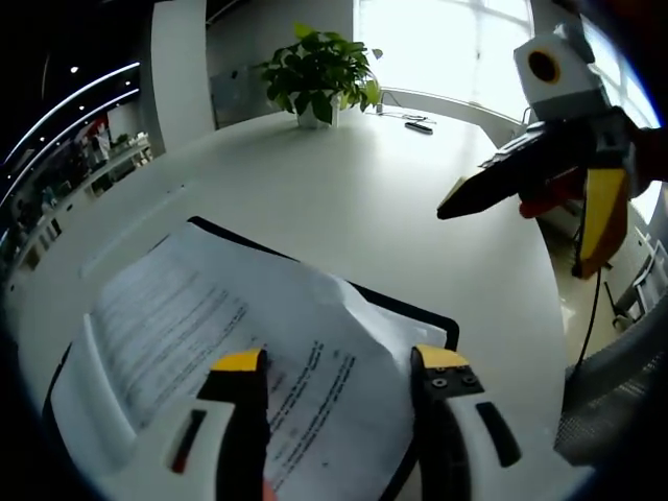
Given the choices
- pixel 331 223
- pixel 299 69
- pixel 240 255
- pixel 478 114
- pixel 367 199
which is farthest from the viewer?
pixel 478 114

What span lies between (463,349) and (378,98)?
2.375ft

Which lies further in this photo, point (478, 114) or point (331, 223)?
point (478, 114)

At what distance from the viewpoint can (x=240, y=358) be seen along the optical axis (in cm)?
8.9

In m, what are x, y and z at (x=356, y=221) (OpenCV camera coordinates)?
(0.020, -0.030, 0.229)

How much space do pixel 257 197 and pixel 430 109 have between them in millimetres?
2058

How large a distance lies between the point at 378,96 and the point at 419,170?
1.393 feet

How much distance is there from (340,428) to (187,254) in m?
0.203

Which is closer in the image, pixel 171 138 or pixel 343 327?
pixel 343 327

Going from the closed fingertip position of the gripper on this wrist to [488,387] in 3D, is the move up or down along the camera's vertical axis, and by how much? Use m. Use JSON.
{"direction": "down", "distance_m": 0.033}

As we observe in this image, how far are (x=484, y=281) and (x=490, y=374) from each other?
0.287ft

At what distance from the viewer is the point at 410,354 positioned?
0.377 feet

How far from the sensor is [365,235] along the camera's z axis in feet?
0.696

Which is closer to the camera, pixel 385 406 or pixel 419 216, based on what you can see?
pixel 385 406

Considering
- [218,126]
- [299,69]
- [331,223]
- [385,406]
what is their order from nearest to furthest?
1. [385,406]
2. [331,223]
3. [299,69]
4. [218,126]

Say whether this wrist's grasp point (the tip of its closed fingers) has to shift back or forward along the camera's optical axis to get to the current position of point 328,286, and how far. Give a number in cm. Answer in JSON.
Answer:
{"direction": "forward", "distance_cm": 3.8}

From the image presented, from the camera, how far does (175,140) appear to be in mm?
1775

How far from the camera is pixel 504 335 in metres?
0.124

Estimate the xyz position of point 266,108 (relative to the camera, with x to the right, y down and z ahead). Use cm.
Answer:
(-89.8, -180.1, 226.8)

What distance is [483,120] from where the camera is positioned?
1.408 meters

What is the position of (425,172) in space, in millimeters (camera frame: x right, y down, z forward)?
(149, -131, 338)

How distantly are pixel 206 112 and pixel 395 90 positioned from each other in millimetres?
2184

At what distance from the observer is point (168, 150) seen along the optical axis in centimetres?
175.0

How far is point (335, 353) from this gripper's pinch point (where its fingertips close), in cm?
0.5

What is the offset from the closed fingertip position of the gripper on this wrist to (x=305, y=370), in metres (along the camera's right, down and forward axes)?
(-0.022, 0.009, -0.006)

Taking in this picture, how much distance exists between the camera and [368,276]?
17.4 centimetres

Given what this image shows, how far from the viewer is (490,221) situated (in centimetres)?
23.4
